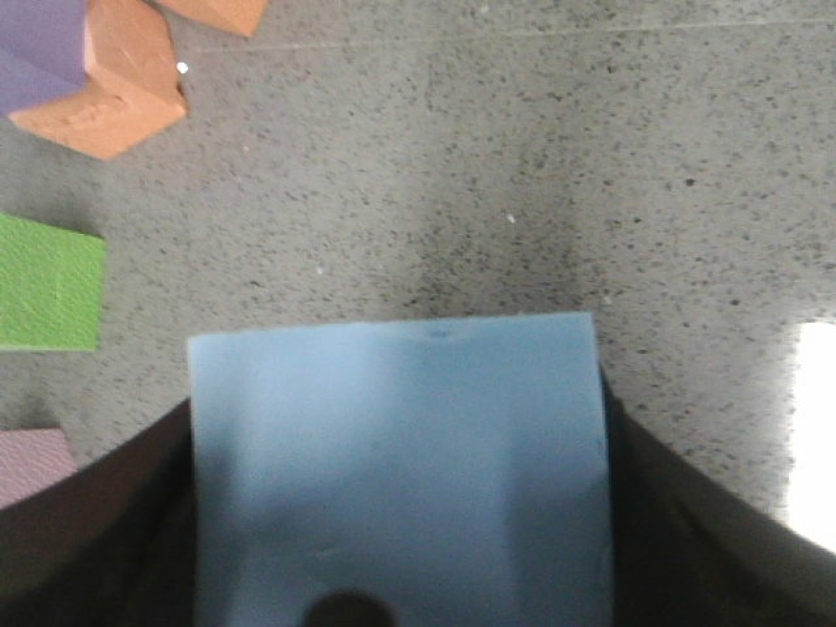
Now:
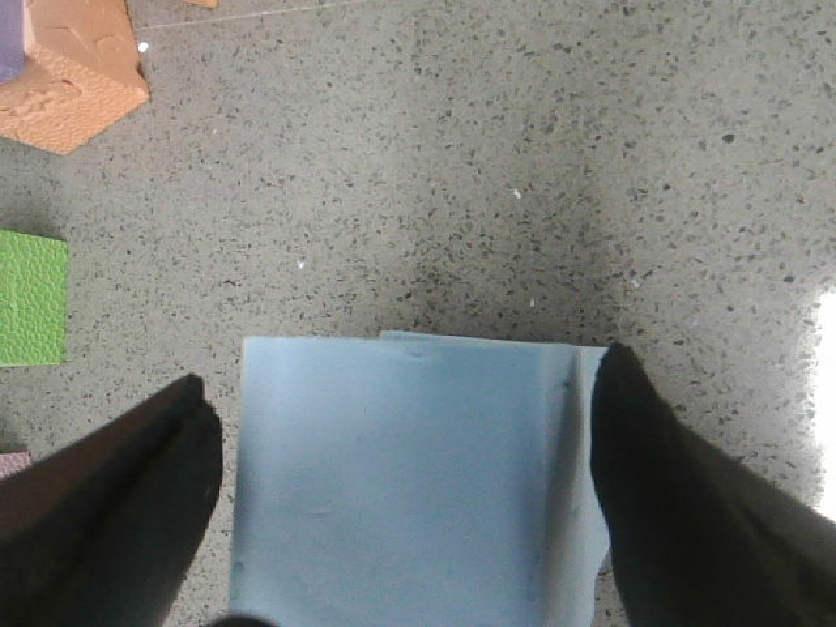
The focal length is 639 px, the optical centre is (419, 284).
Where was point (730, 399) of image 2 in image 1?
[683, 400]
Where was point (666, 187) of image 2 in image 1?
[637, 220]
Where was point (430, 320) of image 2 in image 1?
hidden
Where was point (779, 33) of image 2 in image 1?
[735, 96]
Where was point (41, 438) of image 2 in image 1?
[74, 416]
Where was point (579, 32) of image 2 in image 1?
[569, 83]
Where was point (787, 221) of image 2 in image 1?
[735, 254]
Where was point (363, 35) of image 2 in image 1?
[383, 73]
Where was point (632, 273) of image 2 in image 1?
[606, 291]
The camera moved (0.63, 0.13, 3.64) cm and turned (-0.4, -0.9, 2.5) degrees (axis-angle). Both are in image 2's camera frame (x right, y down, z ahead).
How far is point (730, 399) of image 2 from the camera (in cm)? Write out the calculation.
Same point in image 1: (683, 400)
Lens distortion: small
Without the rotation = (683, 400) rotated by (0.4, 0.9, -2.5) degrees = (699, 384)
Shift in x = 699 - 730 = -31 px
Pixels from centre = 699 - 419 = 280 px
Depth = (focal length * move right - pixels from centre * move ahead) / shift = (639 * 0.63 - 280 * 3.64) / (-31) = (402.57 - 1019.2) / (-31) = -616.63 / (-31) = 19.9 cm
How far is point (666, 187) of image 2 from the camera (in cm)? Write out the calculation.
Same point in image 1: (637, 220)
Lens distortion: small
Without the rotation = (637, 220) rotated by (0.4, 0.9, -2.5) degrees = (645, 205)
Shift in x = 645 - 666 = -21 px
Pixels from centre = 645 - 419 = 226 px
Depth = (focal length * move right - pixels from centre * move ahead) / shift = (639 * 0.63 - 226 * 3.64) / (-21) = (402.57 - 822.64) / (-21) = -420.07 / (-21) = 20.0 cm
